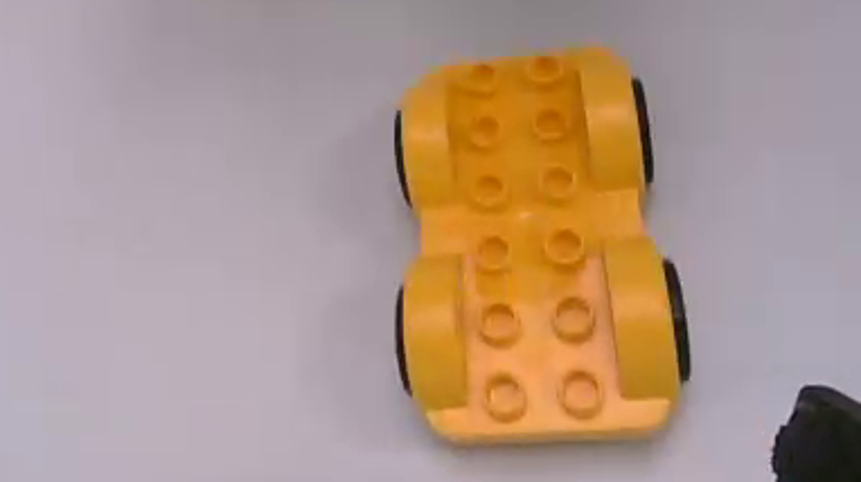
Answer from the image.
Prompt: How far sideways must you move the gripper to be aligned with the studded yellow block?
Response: Right by 4.1 cm.

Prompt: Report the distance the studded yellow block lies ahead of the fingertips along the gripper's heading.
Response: 8.4 cm.

